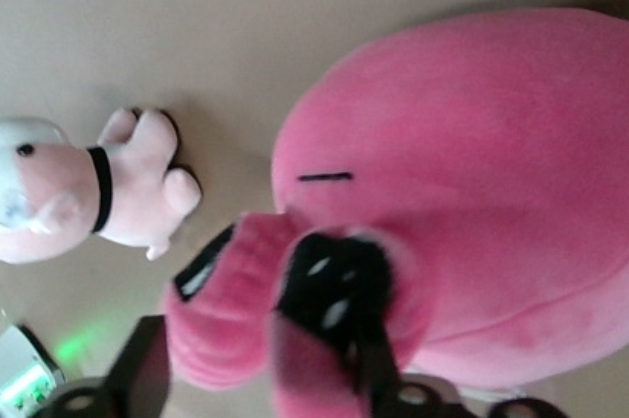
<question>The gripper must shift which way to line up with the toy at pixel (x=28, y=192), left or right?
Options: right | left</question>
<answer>left</answer>
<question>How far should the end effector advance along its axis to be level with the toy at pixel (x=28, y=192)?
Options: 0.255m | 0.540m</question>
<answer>0.255m</answer>
